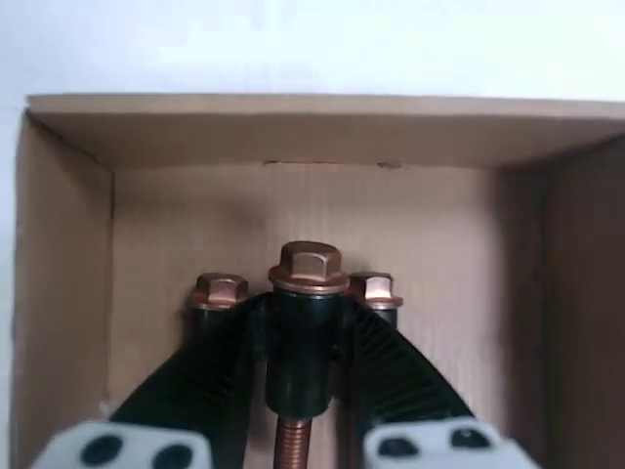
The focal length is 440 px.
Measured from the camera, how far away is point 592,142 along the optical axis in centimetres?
11.7

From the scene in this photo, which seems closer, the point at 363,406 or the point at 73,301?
the point at 363,406

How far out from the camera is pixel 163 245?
0.137 meters

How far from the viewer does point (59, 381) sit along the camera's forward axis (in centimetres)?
11.8

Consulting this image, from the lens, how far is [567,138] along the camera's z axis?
11.4 cm

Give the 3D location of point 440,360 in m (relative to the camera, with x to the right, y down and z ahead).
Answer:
(0.038, 0.040, 0.141)

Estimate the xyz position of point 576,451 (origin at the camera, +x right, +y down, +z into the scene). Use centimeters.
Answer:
(7.4, 6.3, 12.9)

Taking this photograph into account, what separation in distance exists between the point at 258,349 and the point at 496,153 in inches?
3.43

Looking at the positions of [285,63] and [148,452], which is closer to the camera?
[148,452]

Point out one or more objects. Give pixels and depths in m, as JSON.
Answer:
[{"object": "cardboard box", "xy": [294, 128], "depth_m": 0.107}, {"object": "sleeved bolt", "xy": [304, 322], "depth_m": 0.114}]

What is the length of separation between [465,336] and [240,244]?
77mm

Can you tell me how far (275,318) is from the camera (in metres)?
0.118

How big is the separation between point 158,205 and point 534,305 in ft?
0.407

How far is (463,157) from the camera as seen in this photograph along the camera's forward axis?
132 mm

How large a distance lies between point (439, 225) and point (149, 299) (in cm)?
9.4

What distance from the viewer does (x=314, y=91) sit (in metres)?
0.143

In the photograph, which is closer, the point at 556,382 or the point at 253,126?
the point at 253,126

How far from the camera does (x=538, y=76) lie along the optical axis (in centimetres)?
14.7
